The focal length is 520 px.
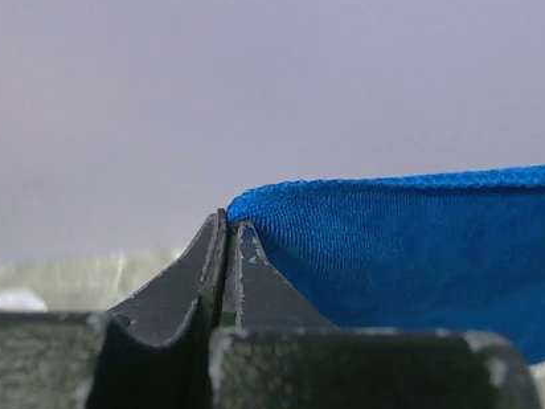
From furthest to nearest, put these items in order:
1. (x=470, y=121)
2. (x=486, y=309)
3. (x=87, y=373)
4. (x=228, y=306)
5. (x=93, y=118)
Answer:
(x=470, y=121) > (x=93, y=118) > (x=486, y=309) > (x=228, y=306) > (x=87, y=373)

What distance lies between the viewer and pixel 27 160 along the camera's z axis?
1.781 feet

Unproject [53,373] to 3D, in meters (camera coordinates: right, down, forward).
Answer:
(-0.013, 0.010, 0.032)

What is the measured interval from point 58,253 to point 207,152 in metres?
0.263

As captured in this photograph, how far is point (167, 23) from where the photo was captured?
0.436 meters

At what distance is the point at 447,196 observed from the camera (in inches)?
6.00

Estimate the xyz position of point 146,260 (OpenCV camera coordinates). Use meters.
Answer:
(-0.165, 0.072, 0.679)

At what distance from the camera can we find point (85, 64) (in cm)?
45.8

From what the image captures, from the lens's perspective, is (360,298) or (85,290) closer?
(360,298)

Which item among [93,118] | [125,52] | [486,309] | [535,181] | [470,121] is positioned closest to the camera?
[535,181]

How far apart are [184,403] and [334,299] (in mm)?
108

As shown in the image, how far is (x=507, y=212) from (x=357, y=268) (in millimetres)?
52

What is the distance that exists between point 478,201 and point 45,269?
0.626m

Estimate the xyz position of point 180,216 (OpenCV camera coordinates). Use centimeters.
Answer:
(-11.6, 1.4, 65.5)

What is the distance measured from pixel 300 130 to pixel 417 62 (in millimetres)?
139

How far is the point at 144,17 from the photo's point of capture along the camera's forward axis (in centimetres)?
42.9

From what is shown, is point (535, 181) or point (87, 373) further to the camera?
point (535, 181)

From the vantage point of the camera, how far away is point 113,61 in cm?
46.0

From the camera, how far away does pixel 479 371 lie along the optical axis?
3.3 cm

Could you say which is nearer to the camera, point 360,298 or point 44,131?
point 360,298

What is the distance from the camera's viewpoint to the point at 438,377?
3.3 cm

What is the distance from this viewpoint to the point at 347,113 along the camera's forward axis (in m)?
0.556

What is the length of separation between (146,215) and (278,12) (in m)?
0.315
